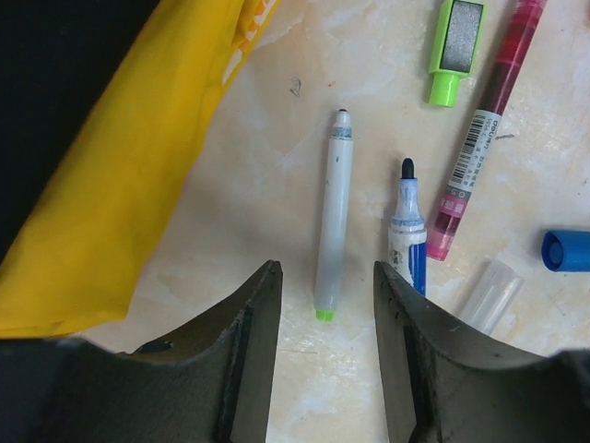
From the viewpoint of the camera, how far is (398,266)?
0.150 metres

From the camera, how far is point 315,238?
16.1 centimetres

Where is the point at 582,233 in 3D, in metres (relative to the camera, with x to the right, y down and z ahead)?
(0.115, 0.005, 0.150)

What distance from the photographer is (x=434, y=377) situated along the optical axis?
61 mm

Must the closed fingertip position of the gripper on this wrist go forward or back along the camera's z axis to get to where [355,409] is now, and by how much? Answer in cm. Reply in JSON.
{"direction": "forward", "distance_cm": 3.1}

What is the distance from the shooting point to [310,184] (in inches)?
6.10

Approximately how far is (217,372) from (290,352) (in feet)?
0.380

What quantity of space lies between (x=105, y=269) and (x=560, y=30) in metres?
0.180

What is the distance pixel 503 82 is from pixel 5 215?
0.554ft

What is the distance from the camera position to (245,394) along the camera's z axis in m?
0.083

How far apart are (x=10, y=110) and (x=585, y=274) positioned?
0.217 meters

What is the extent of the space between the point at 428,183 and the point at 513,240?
45 millimetres

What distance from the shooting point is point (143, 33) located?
4.81 inches

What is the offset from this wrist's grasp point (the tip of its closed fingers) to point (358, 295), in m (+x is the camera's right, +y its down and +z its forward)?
(0.014, 0.012, 0.017)

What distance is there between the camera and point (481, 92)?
144 mm

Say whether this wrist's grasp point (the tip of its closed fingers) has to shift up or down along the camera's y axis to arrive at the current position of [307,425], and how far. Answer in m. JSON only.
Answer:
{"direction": "down", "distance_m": 0.074}

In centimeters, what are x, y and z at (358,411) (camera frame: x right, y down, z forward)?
(2.9, 8.7, 18.0)

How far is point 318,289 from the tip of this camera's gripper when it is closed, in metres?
0.014

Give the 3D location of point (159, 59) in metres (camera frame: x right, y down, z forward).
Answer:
(-0.040, -0.048, 0.120)

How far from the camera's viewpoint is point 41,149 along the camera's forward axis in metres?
0.123

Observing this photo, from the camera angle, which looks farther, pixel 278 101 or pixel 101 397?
pixel 278 101

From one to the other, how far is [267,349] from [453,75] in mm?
109

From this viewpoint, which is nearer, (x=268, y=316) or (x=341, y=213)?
(x=268, y=316)

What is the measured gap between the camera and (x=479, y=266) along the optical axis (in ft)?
0.530

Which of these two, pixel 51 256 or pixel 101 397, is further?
pixel 51 256

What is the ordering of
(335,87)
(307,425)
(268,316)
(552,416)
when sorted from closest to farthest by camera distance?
(552,416)
(268,316)
(335,87)
(307,425)

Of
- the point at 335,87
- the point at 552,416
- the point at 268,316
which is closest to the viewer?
the point at 552,416
